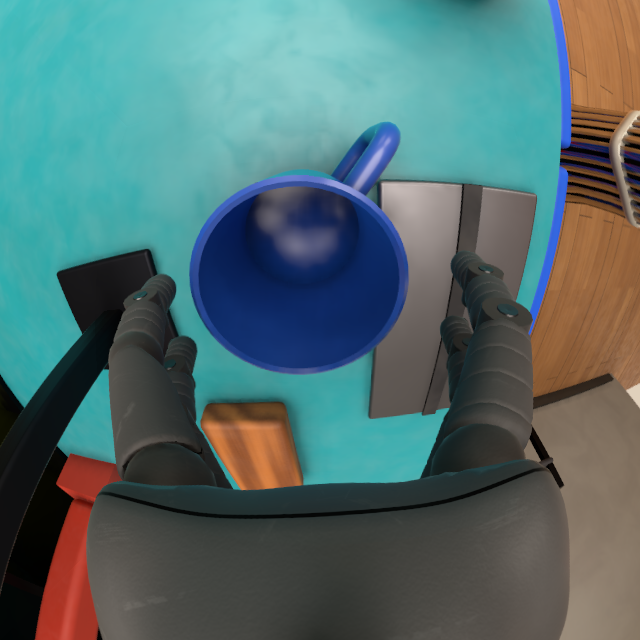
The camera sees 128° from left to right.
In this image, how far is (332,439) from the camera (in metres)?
0.328

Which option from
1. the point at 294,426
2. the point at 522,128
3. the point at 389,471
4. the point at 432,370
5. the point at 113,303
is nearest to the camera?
the point at 522,128

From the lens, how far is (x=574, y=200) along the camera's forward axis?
54.6 centimetres

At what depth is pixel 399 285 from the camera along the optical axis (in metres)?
0.113

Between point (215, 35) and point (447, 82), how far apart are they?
15.8 cm

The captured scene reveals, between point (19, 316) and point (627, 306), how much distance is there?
2986 mm

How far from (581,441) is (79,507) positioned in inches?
101.50

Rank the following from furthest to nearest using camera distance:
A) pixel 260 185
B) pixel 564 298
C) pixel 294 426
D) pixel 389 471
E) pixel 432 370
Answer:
1. pixel 564 298
2. pixel 389 471
3. pixel 294 426
4. pixel 432 370
5. pixel 260 185

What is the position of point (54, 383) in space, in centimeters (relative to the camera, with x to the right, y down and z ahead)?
(-17.7, 4.2, 12.9)

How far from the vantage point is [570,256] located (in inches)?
43.32

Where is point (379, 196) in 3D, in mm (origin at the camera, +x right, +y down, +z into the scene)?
(39, -82, 175)

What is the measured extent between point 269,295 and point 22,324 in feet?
1.127

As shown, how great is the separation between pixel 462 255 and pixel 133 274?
0.227 metres

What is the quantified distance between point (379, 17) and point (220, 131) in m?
0.135

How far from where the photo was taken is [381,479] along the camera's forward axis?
40.2cm

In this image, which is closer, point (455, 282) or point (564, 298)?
point (455, 282)

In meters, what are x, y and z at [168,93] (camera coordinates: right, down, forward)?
(-0.102, -0.152, 0.131)

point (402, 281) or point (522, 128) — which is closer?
point (402, 281)

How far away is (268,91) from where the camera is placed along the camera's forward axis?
139mm

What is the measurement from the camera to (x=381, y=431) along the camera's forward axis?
1.063 feet

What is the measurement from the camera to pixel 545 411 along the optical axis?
160.9 centimetres

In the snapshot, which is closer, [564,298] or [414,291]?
[414,291]

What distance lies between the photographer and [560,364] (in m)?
1.547
